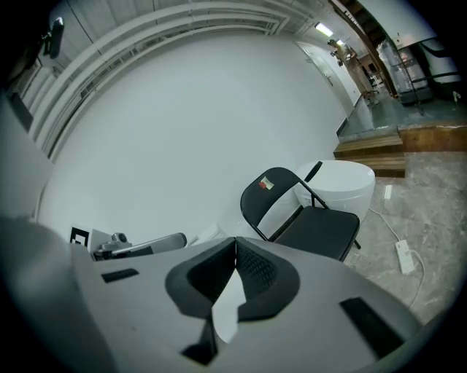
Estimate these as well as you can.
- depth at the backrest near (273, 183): 26.6 inches.
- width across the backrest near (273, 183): 7.3 inches.
